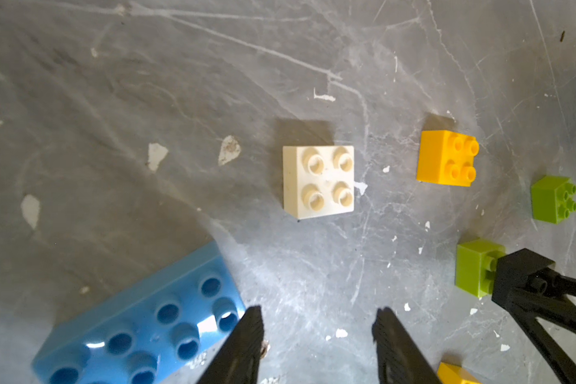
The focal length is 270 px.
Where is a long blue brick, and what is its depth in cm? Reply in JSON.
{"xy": [139, 337], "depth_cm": 9.9}
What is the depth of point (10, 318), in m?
0.097
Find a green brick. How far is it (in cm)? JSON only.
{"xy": [553, 199], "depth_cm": 24.0}
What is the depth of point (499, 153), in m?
0.227
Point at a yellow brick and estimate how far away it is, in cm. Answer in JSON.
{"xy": [447, 158], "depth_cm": 17.0}
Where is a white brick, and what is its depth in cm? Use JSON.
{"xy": [319, 181], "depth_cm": 12.8}
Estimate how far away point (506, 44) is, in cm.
22.0
